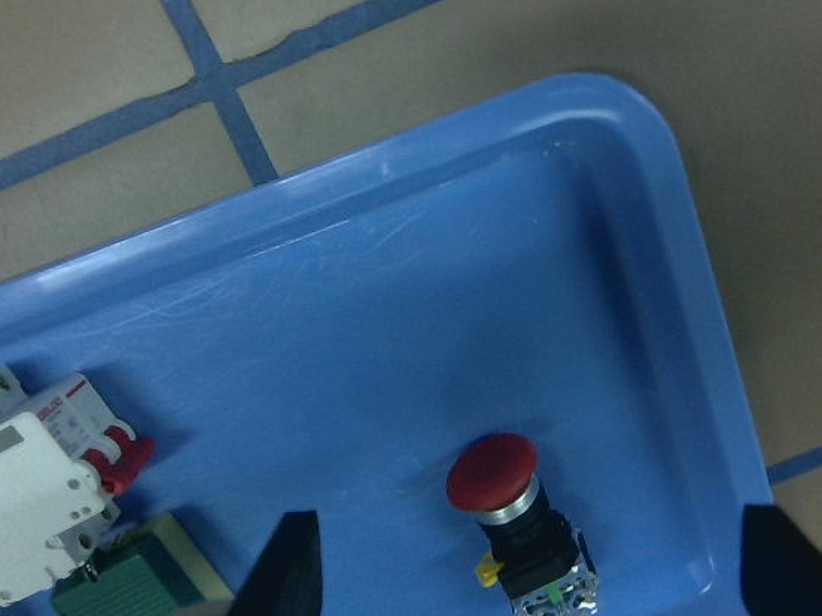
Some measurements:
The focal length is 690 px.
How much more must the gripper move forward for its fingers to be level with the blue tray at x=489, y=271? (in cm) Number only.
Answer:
11.7
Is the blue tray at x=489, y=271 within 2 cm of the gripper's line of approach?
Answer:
Nope
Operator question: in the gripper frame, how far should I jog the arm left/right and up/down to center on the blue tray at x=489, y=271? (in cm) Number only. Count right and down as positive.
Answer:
[-0.6, -4.6]
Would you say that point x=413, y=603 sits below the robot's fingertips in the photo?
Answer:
Yep
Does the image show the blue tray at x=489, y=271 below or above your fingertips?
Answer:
Above
